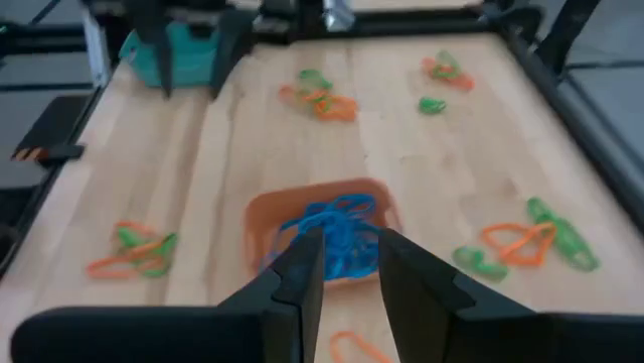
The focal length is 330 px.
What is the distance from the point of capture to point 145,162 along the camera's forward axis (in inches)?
17.71

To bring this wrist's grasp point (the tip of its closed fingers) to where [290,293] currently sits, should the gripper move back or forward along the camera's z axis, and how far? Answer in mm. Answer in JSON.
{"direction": "back", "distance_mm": 47}

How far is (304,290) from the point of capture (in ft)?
0.210

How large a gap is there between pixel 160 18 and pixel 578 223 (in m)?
0.490

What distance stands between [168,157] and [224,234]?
0.157m

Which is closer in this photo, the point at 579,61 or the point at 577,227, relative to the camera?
the point at 577,227

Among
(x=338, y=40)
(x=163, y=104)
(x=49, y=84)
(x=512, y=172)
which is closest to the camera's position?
(x=512, y=172)

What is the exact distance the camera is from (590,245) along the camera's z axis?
1.201ft

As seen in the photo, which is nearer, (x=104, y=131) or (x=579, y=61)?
(x=104, y=131)

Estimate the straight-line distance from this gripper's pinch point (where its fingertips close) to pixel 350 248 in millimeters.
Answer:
229

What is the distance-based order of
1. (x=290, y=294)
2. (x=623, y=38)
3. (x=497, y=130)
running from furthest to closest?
(x=623, y=38) → (x=497, y=130) → (x=290, y=294)

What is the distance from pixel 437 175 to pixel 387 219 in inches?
4.99

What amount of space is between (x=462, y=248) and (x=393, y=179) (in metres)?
0.118

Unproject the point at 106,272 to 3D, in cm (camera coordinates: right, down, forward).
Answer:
(-23.9, 9.8, 35.5)

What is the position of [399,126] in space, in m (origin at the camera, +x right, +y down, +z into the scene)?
(0.113, -0.084, 0.485)

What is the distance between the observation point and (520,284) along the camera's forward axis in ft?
1.120

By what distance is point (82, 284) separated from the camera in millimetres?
348

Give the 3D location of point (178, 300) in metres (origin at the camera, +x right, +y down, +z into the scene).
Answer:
(-0.151, 0.122, 0.336)

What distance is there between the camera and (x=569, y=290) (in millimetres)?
337

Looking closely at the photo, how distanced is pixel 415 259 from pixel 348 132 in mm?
410

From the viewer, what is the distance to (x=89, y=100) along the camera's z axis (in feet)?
1.734

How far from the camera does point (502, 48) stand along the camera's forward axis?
60.6 centimetres

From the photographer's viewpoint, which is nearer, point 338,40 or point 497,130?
point 497,130

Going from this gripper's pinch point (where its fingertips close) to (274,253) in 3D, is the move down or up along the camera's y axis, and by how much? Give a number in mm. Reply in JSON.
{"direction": "down", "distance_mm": 59}

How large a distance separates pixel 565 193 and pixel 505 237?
11.5cm

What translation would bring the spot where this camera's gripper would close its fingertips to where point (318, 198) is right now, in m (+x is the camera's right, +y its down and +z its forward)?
(-0.017, -0.002, 0.254)

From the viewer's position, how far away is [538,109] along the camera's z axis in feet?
1.649
